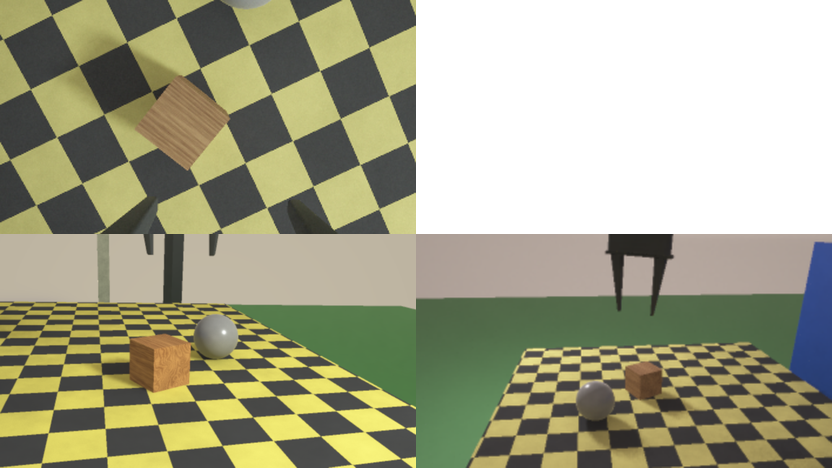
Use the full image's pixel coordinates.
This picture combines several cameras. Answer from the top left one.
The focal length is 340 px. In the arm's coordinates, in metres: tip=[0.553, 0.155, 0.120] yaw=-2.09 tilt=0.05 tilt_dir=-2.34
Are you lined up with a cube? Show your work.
Cube: at (182, 121)
Where the gripper would land: (216, 140)
Offset right in the image ~ -0.027 m
Offset up in the image ~ 0.025 m
Image right, in the arm's axes = (cos(yaw), sin(yaw)) = (cos(-2.09), sin(-2.09)) = (-0.496, -0.868)
Image up, in the arm's axes = (-sin(yaw), cos(yaw)) = (0.868, -0.496)
Move = offset right * image right + offset up * image up = -0.027 * (-0.496, -0.868) + 0.025 * (0.868, -0.496) = (0.035, 0.011) m
New position = tip + move = (0.553, 0.155) + (0.035, 0.011) = (0.588, 0.166) m
Distance to move = sqrt(0.035**2 + 0.011**2) = 0.037 m
Lined up (within 0.02 m)? 0.037 >= 0.02, so no
